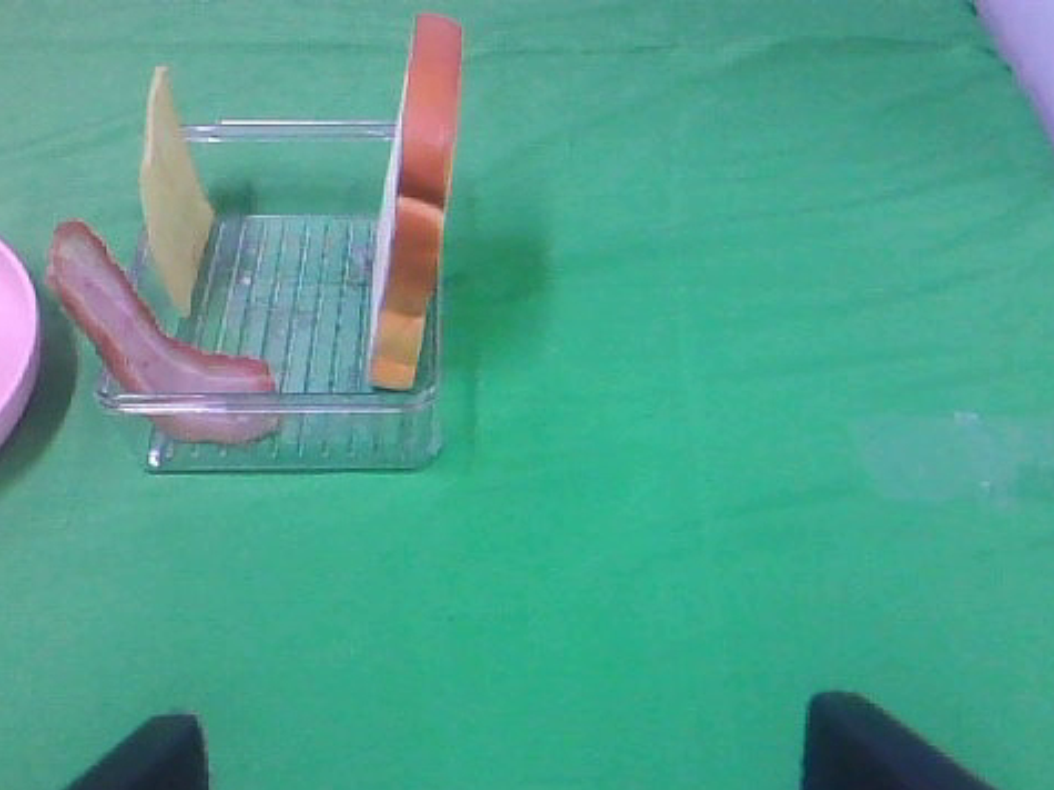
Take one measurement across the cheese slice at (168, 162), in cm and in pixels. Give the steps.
Actual size ≈ 9.7 cm
Edges: (153, 73), (192, 291)
Size in pixels = √((192 - 153)² + (291 - 73)²) = 221 px
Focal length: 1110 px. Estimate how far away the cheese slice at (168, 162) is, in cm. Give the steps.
Depth = focal length × actual size / size in pixels = 1110 × 9.7 / 221 = 48.7 cm
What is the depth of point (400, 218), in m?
0.423
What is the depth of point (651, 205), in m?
0.581
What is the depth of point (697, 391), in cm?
49.5
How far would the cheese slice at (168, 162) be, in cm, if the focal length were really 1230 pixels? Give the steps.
Depth = focal length × actual size / size in pixels = 1230 × 9.7 / 221 = 54.0 cm
